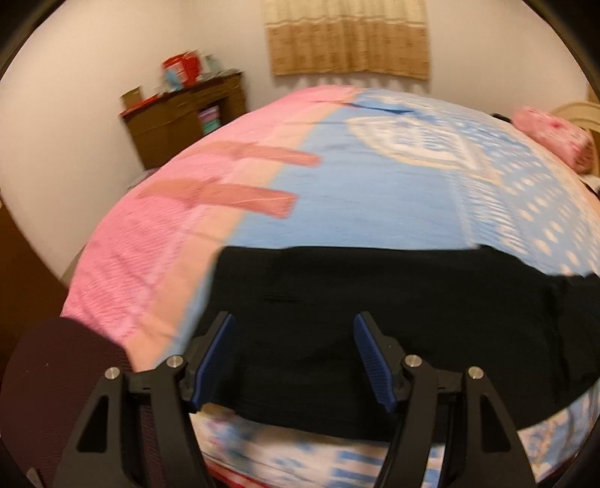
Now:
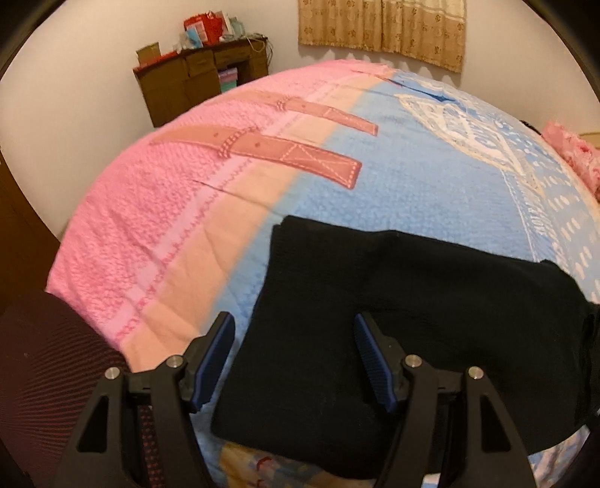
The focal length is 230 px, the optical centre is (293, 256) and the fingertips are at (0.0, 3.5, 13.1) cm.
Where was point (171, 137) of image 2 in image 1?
[154, 191]
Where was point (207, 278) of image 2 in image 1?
[183, 294]
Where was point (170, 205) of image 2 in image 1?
[155, 246]
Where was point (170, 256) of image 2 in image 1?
[157, 282]
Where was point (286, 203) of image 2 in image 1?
[233, 237]
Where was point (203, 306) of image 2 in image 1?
[181, 314]
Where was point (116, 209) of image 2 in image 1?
[116, 251]
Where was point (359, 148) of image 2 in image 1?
[296, 181]
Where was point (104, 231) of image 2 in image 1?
[108, 267]
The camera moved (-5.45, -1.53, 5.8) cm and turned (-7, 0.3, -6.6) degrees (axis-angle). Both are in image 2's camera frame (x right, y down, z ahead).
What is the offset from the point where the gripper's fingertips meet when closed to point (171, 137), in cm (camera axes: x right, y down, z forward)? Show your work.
In image 1: (154, 191)
Lens distortion: too large to triangulate
Depth by eye ~ 23.6 cm
Right of the camera ~ -15.6 cm
Down from the camera ~ -15.2 cm
From the fingertips = (right, down, depth) - fingertips = (-15.6, -15.2, 23.6) - (0.0, 3.5, 13.1) = (-15.6, -18.7, 10.5) cm
Would closing now pinch that exact spot? no
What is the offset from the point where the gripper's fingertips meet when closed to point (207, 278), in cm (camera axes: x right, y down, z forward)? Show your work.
In image 1: (183, 294)
Lens distortion: too large to triangulate
Depth by eye ~ 14.5 cm
Right of the camera ~ -5.7 cm
Down from the camera ~ 1.5 cm
From the fingertips = (right, down, depth) - fingertips = (-5.7, 1.5, 14.5) - (0.0, 3.5, 13.1) = (-5.7, -2.0, 1.4) cm
Would closing now pinch that exact spot? no
